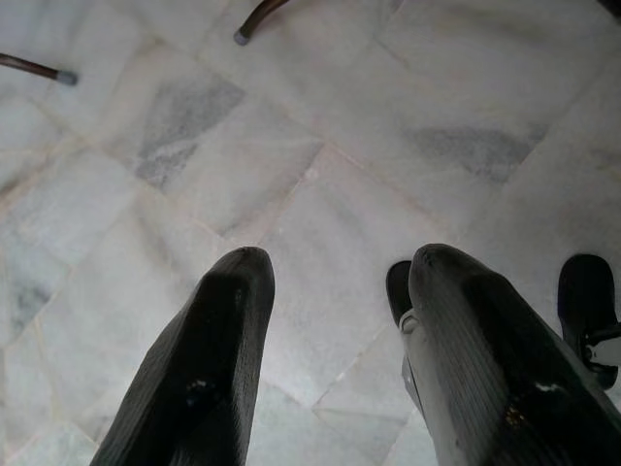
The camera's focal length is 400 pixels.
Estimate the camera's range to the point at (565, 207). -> approx. 62.4 centimetres
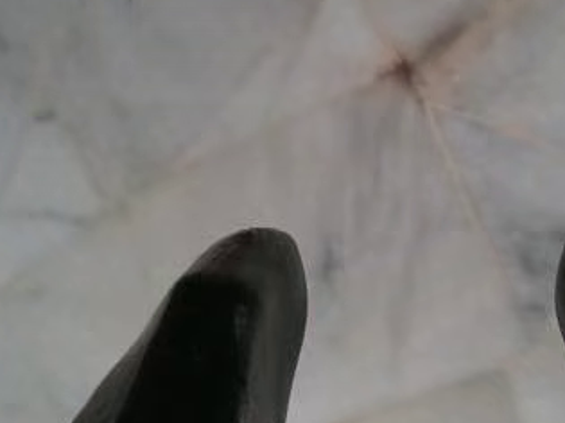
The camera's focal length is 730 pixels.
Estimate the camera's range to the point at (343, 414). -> approx. 75.8 centimetres
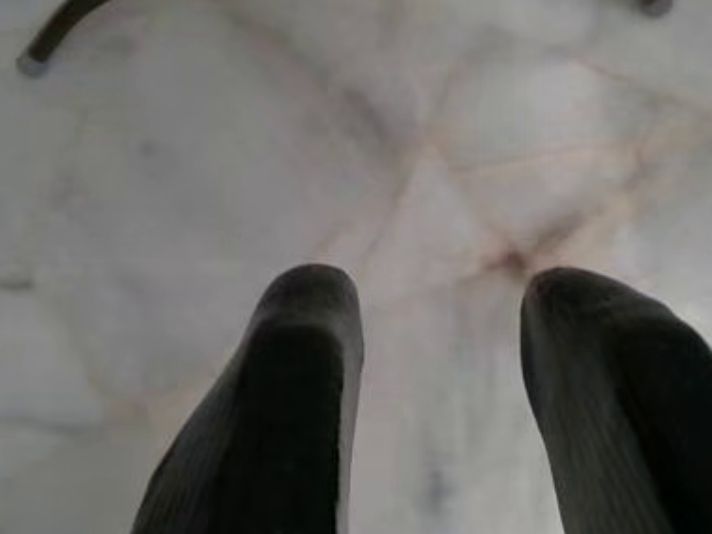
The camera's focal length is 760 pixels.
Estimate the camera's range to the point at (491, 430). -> approx. 67.3 centimetres
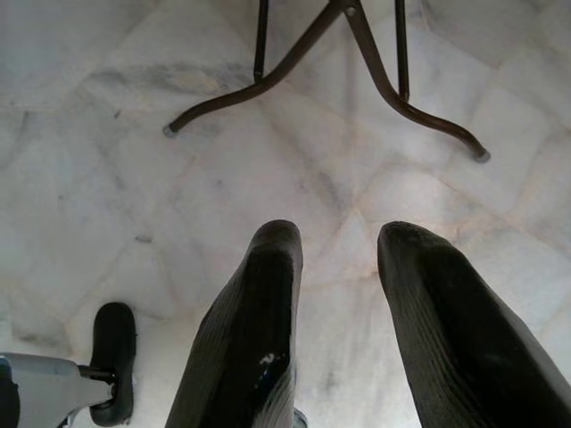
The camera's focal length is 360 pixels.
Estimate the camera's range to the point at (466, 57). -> approx. 84.4 centimetres
